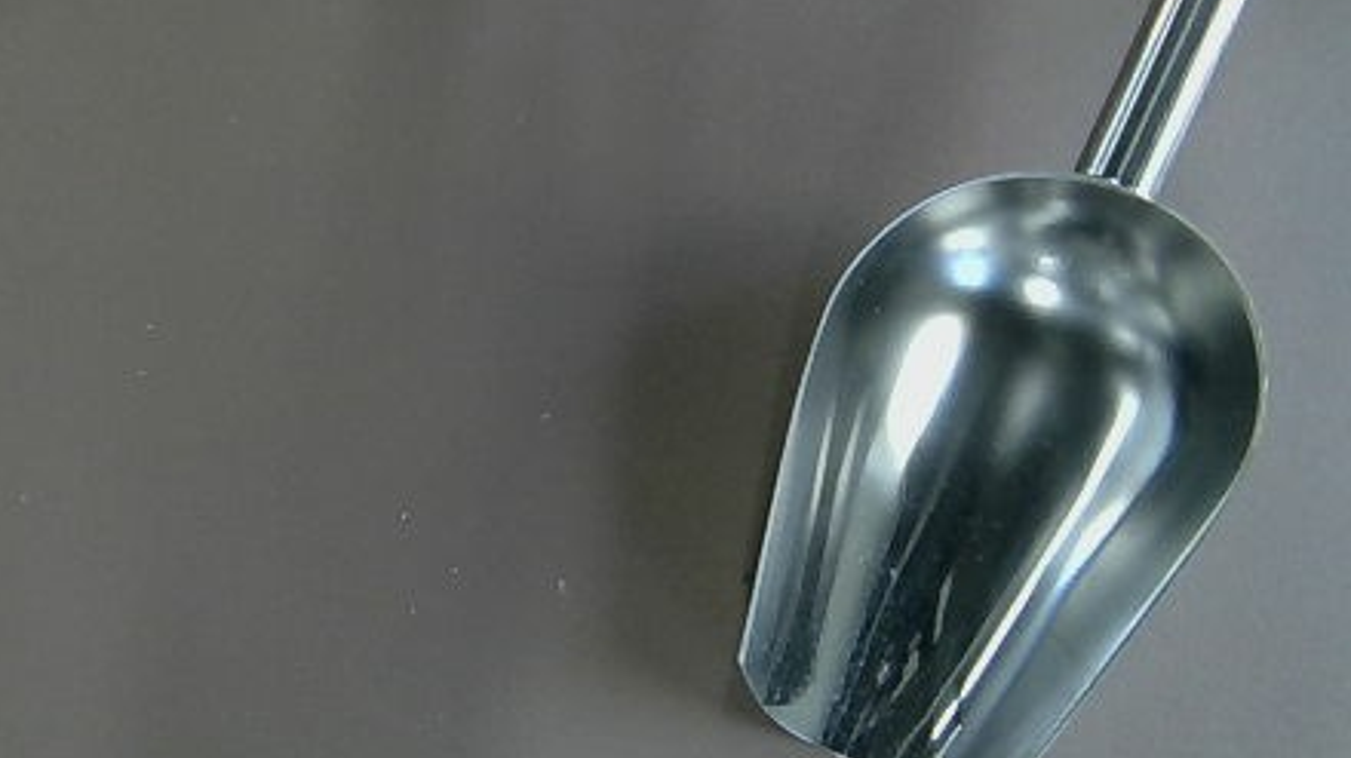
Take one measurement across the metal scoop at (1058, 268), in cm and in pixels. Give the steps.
True span ≈ 8.1 cm
Opposite edges: (948, 191), (1257, 408)
Span in pixels = √((1257 - 948)² + (408 - 191)²) = 378 px
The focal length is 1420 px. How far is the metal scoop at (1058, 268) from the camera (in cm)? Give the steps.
Depth = focal length · true span / span in pixels = 1420 · 8.1 / 378 = 30.4 cm
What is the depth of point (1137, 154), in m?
0.308
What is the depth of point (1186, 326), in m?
0.310
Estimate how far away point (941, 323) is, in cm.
32.8
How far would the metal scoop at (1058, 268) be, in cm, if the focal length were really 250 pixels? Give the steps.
Depth = focal length · true span / span in pixels = 250 · 8.1 / 378 = 5.4 cm
